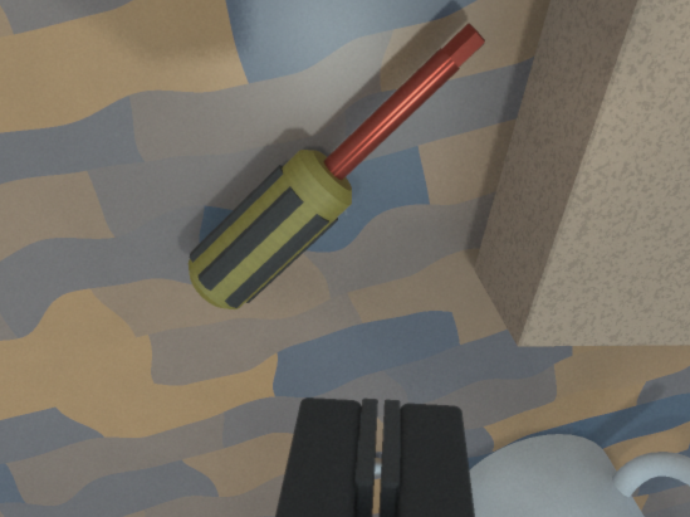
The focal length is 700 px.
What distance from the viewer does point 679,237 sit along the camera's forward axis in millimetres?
203

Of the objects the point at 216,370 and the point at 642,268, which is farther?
the point at 216,370

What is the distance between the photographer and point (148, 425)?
0.876ft

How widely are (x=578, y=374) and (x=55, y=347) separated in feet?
0.67

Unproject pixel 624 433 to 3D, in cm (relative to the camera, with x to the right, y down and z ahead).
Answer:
(12.8, 8.0, 32.1)

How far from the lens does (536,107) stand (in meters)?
0.21

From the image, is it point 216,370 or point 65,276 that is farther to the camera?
point 216,370

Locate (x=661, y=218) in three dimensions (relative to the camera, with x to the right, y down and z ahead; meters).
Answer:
(0.090, -0.011, 0.198)

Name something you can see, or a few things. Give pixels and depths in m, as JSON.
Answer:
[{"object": "box", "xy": [666, 137], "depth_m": 0.183}, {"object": "screwdriver", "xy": [308, 193], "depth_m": 0.199}]

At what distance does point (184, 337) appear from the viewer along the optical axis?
0.25 m

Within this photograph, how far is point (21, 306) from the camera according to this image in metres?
0.23

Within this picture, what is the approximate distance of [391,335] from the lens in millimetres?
263

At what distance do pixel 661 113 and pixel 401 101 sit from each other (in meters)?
0.07

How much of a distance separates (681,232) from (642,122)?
0.04 m

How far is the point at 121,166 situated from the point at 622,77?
5.52 inches

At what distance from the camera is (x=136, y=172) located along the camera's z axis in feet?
0.69

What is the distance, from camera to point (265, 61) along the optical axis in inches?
7.79
